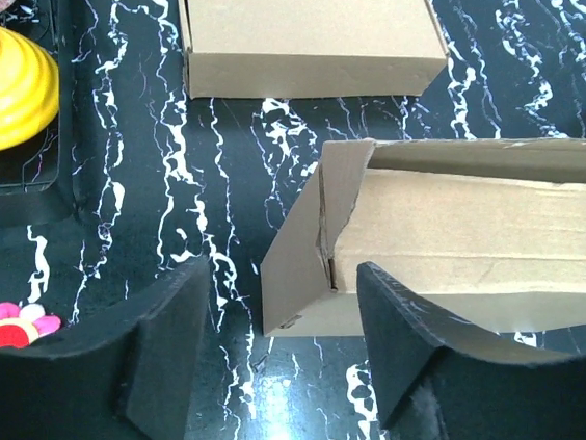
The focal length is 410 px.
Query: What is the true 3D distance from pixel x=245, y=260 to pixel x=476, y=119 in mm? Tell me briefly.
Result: Looks like 319 millimeters.
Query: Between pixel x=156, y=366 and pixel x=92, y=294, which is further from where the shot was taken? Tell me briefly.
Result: Pixel x=92, y=294, I'd say.
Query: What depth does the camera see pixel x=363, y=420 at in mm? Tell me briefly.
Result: Roughly 321 millimeters from the viewpoint.
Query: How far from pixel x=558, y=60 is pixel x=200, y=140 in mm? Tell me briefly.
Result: Around 494 millimeters, point to point.
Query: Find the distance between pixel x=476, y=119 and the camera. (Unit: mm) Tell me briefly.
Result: Approximately 469 millimeters.
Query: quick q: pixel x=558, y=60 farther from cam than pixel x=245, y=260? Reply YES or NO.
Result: YES
